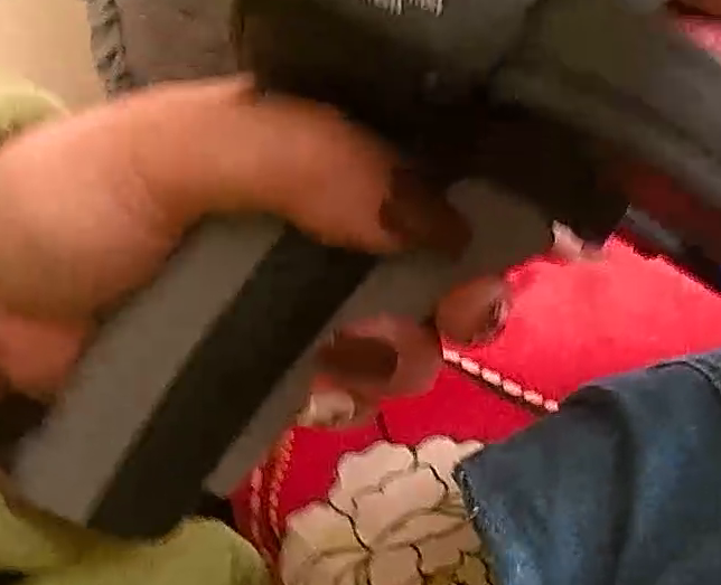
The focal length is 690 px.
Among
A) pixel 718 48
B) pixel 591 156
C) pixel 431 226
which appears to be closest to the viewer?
pixel 591 156

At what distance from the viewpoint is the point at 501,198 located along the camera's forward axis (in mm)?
117

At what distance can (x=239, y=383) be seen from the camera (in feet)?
0.427

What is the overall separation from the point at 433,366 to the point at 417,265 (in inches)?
1.00

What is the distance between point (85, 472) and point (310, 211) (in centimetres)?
7.2

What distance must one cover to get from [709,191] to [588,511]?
0.234 feet

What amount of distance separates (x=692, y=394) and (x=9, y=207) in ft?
0.477

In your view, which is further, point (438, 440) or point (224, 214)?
point (438, 440)

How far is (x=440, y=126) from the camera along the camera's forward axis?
0.348 ft

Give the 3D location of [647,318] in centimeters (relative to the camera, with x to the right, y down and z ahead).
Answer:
(10.6, 0.7, 24.1)

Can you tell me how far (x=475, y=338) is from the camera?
13.7cm

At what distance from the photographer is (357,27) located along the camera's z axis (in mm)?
94

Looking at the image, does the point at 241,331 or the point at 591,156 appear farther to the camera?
the point at 241,331

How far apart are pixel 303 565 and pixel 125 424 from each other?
8.3 cm

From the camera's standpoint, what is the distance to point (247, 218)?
0.122m

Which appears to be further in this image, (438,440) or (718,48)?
(718,48)

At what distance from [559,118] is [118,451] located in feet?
0.339

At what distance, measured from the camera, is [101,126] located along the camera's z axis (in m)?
0.124

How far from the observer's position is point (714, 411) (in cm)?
12.7

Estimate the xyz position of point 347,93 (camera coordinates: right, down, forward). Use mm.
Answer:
(-3, -33, 110)

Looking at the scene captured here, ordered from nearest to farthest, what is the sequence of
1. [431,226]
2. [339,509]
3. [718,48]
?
[431,226], [339,509], [718,48]

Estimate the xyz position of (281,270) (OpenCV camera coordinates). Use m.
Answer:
(-0.014, -0.004, 0.123)

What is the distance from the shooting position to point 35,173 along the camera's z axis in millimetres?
123
